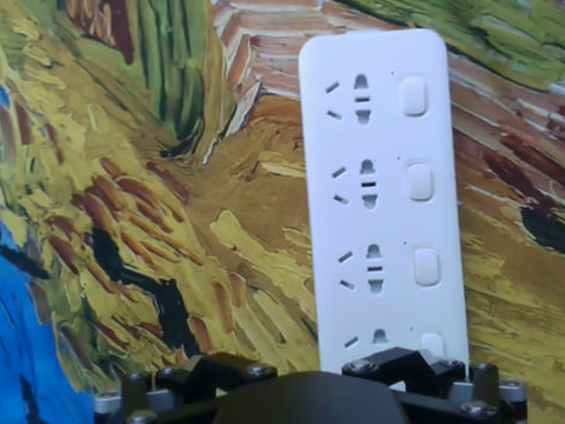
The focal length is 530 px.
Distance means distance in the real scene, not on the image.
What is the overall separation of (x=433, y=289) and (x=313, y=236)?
0.07m

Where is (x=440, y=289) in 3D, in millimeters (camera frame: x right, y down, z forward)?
(78, 38, 258)

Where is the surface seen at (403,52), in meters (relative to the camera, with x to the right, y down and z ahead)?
(0.059, -0.078, 0.256)

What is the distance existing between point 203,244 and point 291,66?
0.11 metres

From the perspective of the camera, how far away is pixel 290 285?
28.8 centimetres

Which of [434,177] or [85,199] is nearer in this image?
[434,177]

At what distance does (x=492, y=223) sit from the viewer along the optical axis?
0.927 feet

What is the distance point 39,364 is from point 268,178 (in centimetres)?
15.6

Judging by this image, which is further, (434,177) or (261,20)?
(261,20)

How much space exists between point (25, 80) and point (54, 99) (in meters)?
0.02

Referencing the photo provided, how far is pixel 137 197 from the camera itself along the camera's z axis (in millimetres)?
290

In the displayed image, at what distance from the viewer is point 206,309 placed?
0.29m

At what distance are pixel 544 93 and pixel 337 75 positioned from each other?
117mm

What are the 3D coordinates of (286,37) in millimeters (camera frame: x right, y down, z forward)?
(2, -94, 286)

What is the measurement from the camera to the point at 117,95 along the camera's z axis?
290 millimetres

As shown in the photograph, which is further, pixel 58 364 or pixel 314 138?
pixel 58 364

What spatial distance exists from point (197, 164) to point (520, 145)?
17.5cm

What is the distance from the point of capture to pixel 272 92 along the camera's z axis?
0.942 ft

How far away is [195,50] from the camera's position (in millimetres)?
288

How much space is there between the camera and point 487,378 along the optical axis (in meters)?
0.14

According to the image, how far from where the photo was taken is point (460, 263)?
25.8cm
